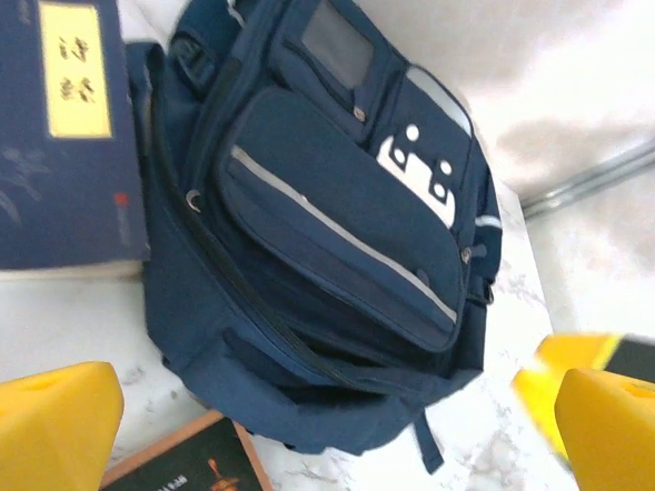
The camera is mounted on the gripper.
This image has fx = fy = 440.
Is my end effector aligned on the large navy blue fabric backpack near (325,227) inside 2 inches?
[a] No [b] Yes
a
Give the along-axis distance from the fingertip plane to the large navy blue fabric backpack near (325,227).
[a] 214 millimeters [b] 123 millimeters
a
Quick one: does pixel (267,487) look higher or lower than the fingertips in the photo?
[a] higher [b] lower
b
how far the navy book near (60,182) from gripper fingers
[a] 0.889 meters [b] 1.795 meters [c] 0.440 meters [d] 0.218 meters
d
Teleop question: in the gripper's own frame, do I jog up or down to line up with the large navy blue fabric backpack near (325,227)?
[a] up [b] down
b
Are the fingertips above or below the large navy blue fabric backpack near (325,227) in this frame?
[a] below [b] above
a
